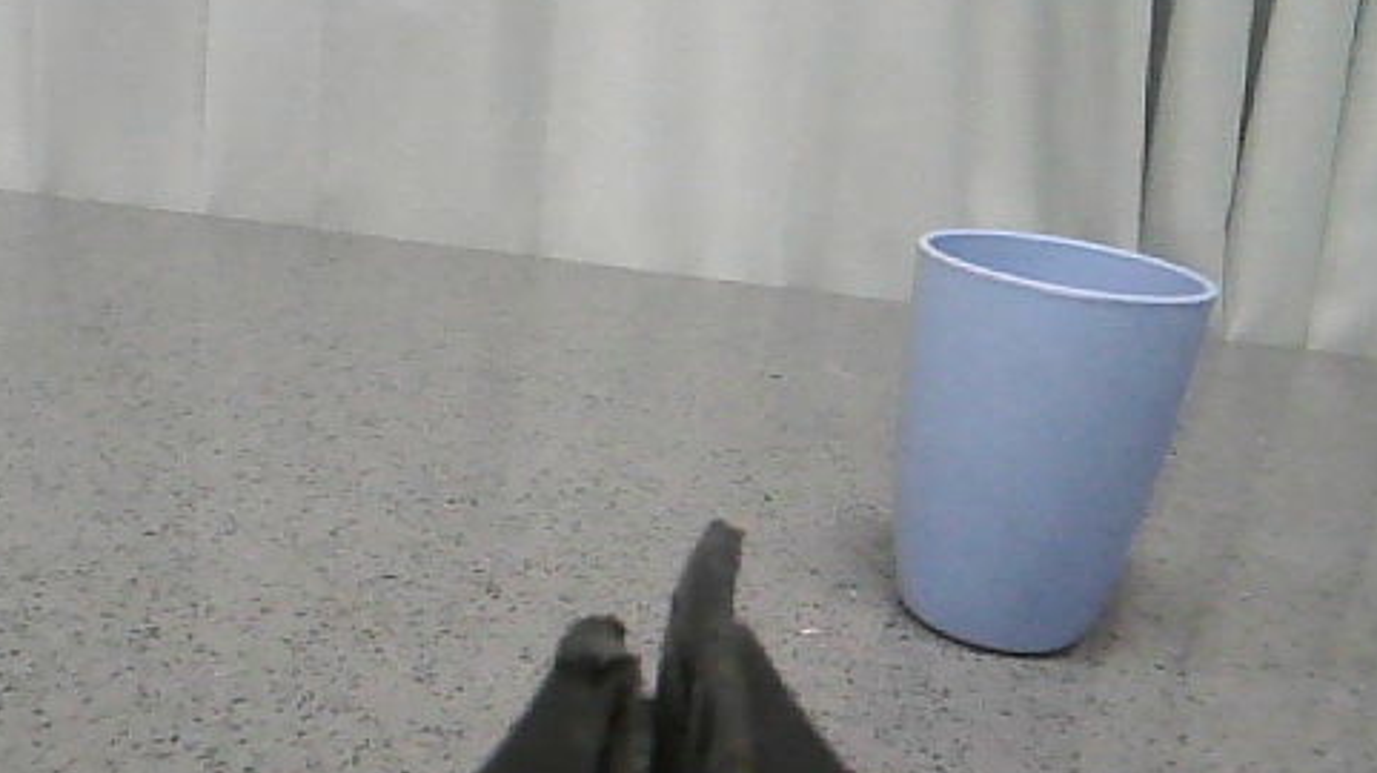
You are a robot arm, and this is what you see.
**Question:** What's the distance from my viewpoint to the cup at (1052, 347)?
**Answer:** Approx. 0.348 m

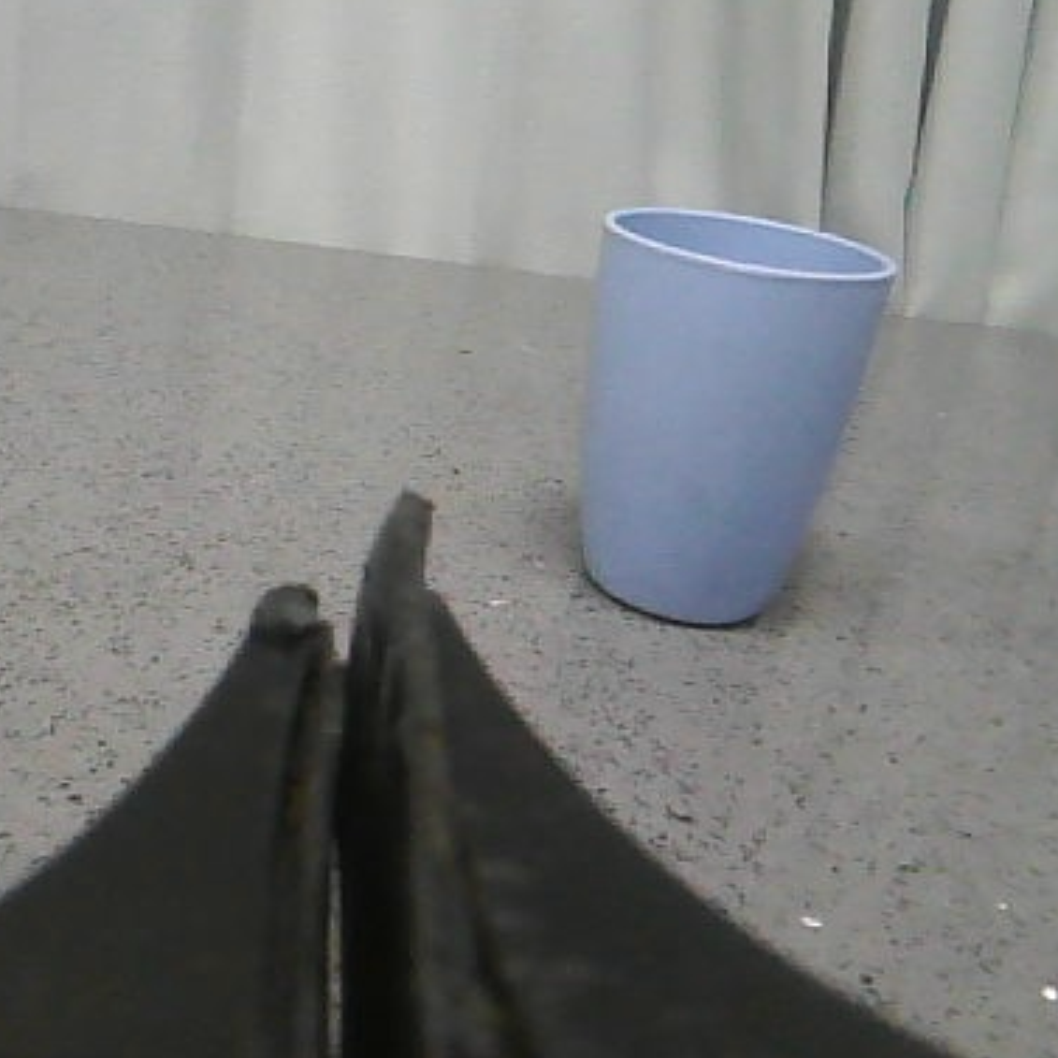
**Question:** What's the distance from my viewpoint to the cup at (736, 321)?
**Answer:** Approx. 0.348 m

